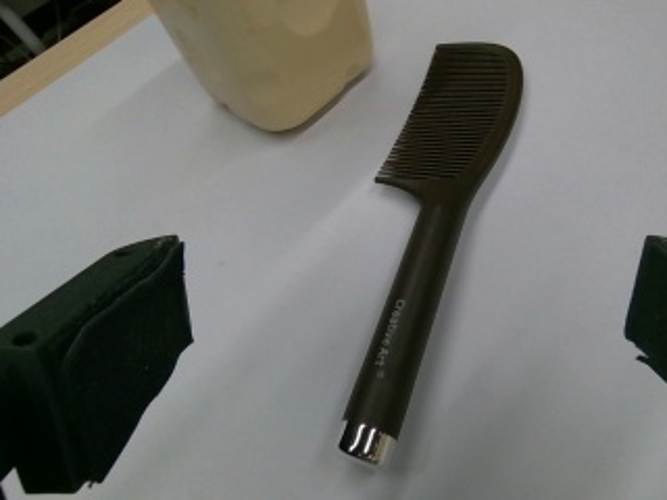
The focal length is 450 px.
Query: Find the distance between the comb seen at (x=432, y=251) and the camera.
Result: 166 mm
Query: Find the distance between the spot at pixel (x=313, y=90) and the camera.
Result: 225 mm
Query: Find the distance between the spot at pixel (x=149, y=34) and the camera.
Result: 333 mm
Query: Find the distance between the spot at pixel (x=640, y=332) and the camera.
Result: 83 mm
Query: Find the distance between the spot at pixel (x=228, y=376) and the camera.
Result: 178 mm
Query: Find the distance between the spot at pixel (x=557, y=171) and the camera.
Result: 186 mm
